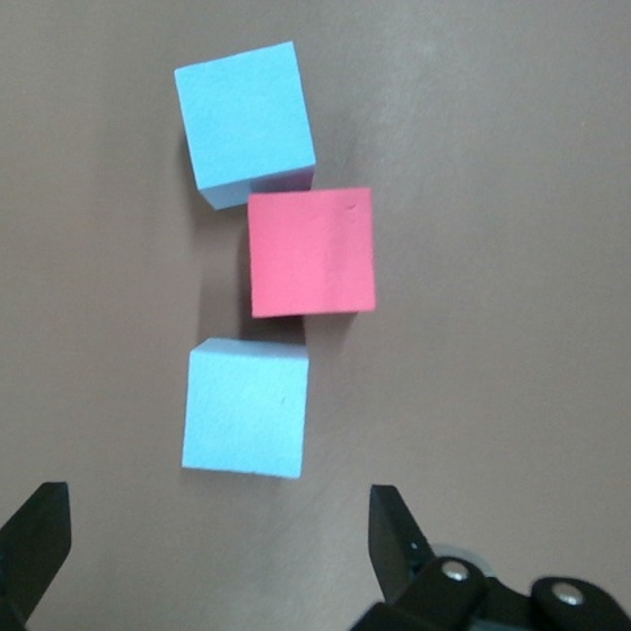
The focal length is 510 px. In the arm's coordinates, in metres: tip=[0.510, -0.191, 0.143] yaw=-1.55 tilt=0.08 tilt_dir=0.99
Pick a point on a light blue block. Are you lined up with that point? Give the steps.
Light blue block: at (245, 406)
Spot straight below the gripper: (242, 438)
Error right in the image: about 0.001 m
Error up in the image: about 0.015 m
Image right, in the arm's axes = (cos(yaw), sin(yaw)) = (cos(-1.55), sin(-1.55)) = (0.021, -1.000)
Image up, in the arm's axes = (-sin(yaw), cos(yaw)) = (1.000, 0.021)
Move = error right * image right + error up * image up = 0.001 * (0.021, -1.000) + 0.015 * (1.000, 0.021) = (0.015, -0.001) m
Target = tip + move = (0.510, -0.191) + (0.015, -0.001) = (0.525, -0.192) m
Length of the move = sqrt(0.015^2 + (-0.001)^2) = 0.015 m
Lined up (within 0.02 m)? 0.015 < 0.02, so yes
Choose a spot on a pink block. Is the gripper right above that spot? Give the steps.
Pink block: at (309, 235)
Spot straight below the gripper: (242, 438)
Error right in the image: about 0.035 m
Error up in the image: about 0.098 m
Image right, in the arm's axes = (cos(yaw), sin(yaw)) = (cos(-1.55), sin(-1.55)) = (0.021, -1.000)
Image up, in the arm's axes = (-sin(yaw), cos(yaw)) = (1.000, 0.021)
Move = error right * image right + error up * image up = 0.035 * (0.021, -1.000) + 0.098 * (1.000, 0.021) = (0.099, -0.033) m
Target = tip + move = (0.510, -0.191) + (0.099, -0.033) = (0.609, -0.224) m
Length of the move = sqrt(0.099^2 + (-0.033)^2) = 0.104 m
Lined up (within 0.02 m)? 0.104 >= 0.02, so no
